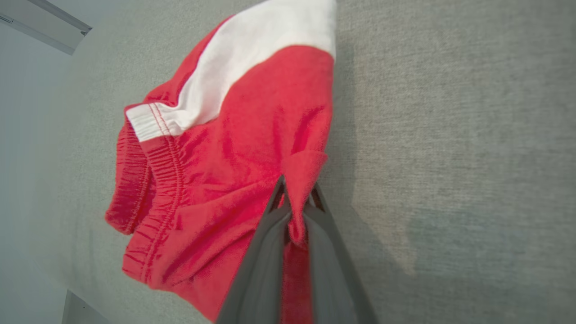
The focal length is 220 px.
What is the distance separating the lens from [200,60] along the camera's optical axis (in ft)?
0.513

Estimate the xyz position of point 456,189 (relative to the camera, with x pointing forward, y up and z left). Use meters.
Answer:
(0.099, -0.013, -0.078)

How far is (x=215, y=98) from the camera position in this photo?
0.159m

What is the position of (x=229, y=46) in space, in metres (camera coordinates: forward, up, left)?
(0.149, 0.078, 0.038)

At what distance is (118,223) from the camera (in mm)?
167

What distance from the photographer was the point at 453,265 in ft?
0.314

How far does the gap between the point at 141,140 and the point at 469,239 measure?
201mm

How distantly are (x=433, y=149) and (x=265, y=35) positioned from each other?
0.372 feet

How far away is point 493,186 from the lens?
0.093 meters

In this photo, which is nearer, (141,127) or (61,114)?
(141,127)

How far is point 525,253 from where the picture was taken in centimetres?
8.6

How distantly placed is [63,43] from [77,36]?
57 mm

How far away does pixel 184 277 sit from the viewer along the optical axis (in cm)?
13.1

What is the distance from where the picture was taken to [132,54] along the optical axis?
0.858 feet

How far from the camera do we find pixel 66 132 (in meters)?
0.319

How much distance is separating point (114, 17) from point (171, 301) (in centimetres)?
40.4

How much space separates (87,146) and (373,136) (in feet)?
1.109

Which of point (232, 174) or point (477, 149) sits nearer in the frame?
point (477, 149)

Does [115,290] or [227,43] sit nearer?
[227,43]

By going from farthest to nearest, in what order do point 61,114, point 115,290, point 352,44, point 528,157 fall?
point 61,114
point 115,290
point 352,44
point 528,157

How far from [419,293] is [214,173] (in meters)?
0.126

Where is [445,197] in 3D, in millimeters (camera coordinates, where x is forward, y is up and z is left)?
(100, -17, -73)

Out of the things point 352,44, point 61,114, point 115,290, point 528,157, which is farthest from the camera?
point 61,114
